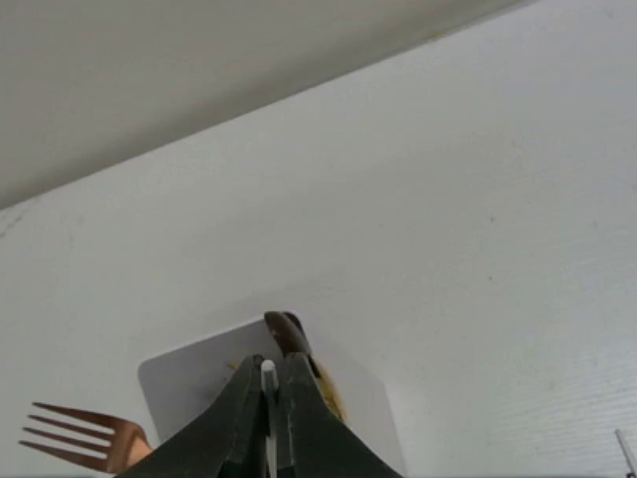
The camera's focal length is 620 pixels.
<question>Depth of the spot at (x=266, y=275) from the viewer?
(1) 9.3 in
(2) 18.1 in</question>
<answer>2</answer>
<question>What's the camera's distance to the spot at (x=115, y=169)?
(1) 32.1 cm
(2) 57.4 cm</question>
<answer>2</answer>
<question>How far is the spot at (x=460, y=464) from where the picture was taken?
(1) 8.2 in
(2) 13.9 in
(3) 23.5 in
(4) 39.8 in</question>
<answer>2</answer>
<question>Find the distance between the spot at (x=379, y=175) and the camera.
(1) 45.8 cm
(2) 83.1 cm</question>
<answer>1</answer>
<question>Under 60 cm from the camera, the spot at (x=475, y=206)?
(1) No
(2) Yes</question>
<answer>2</answer>
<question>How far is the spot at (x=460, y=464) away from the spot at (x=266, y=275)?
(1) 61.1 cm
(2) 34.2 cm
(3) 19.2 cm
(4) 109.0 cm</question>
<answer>3</answer>
